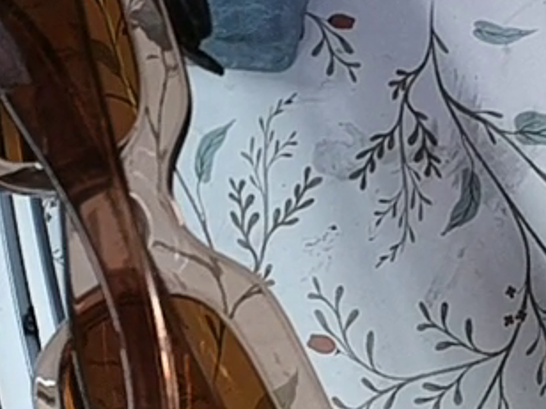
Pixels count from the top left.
The distance from the camera to point (438, 243) is 8.7 inches.
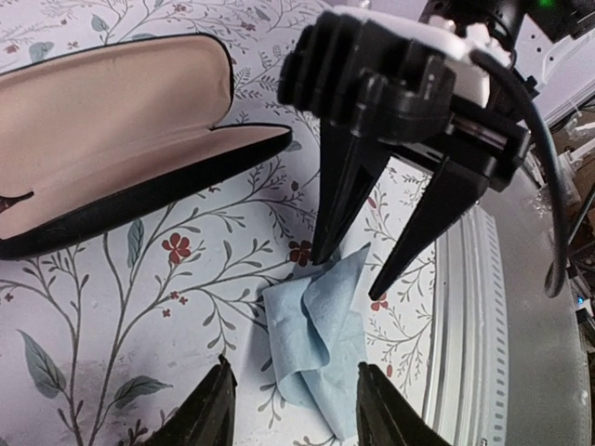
The distance from the camera to point (377, 117) is 2.6 inches.
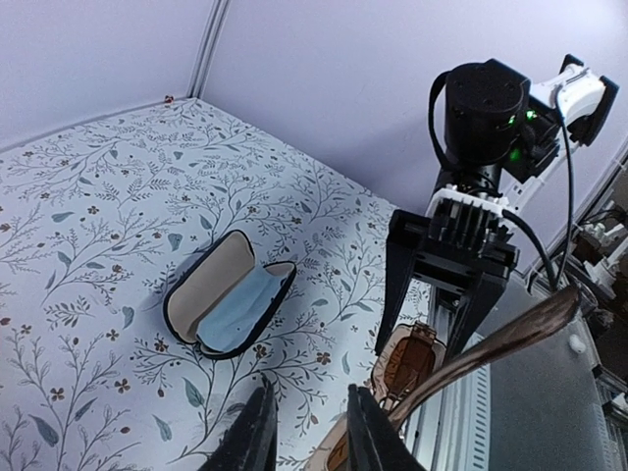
The distance from the camera to point (155, 181) is 18.9 inches.
